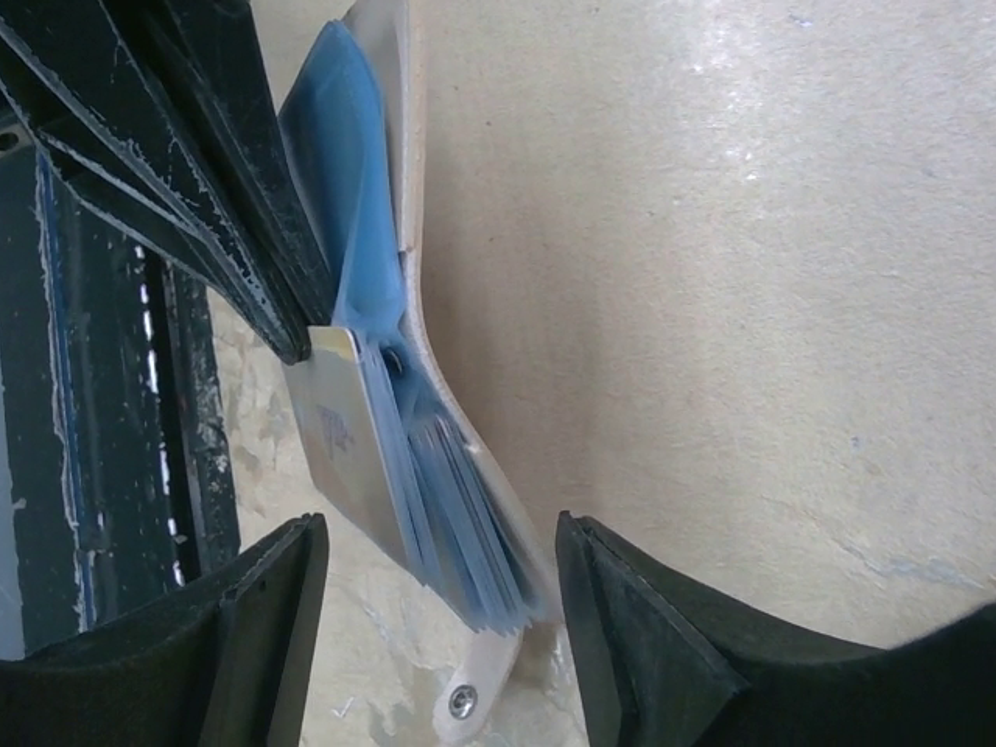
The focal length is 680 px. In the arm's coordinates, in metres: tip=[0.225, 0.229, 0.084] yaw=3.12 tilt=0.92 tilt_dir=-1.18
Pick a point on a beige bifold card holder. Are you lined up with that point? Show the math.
Beige bifold card holder: pixel (403, 467)
Where the gripper would land, going straight down: (440, 547)
Error right in the picture: about -0.001 m
Error up in the picture: about 0.018 m
Picture right, in the arm's axes = (cos(yaw), sin(yaw)) = (cos(3.12), sin(3.12)) = (-1.000, 0.022)
Picture up, in the arm's axes = (-sin(yaw), cos(yaw)) = (-0.022, -1.000)
Move = error right * picture right + error up * picture up = -0.001 * (-1.000, 0.022) + 0.018 * (-0.022, -1.000) = (0.001, -0.018) m
New position = tip + move = (0.225, 0.229) + (0.001, -0.018) = (0.226, 0.211) m
Length of the move = sqrt(0.001^2 + (-0.018)^2) = 0.018 m
Lined up (within 0.02 m)? 0.018 < 0.02, so yes
